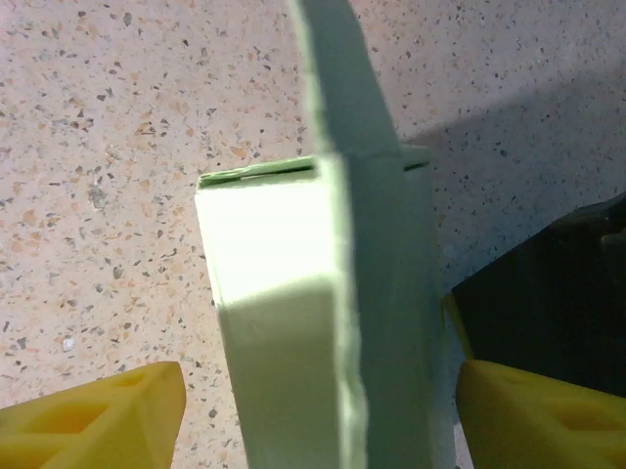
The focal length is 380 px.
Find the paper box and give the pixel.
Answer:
(284,322)

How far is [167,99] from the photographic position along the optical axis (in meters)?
0.142

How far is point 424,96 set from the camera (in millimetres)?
187

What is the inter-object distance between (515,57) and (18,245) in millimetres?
247

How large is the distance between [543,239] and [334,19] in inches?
4.88

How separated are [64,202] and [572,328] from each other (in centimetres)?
16.9

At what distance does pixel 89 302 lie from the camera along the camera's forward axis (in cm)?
13.8

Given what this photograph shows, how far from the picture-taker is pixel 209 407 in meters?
0.159

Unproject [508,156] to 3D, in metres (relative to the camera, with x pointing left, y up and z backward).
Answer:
(-0.108, 0.046, -0.212)

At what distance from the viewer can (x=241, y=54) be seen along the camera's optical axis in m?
0.151

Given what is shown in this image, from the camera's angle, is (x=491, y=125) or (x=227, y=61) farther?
(x=491, y=125)

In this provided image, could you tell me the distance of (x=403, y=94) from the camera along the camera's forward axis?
0.182 metres

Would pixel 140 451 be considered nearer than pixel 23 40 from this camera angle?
Yes

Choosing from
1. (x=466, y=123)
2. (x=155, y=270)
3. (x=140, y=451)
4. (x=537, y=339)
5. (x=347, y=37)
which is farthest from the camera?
(x=466, y=123)

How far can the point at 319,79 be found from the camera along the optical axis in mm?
165

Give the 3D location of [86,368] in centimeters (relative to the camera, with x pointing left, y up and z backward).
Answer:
(8.4, -4.8, -14.0)

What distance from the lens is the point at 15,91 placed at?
4.88 inches

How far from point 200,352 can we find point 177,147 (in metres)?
0.082
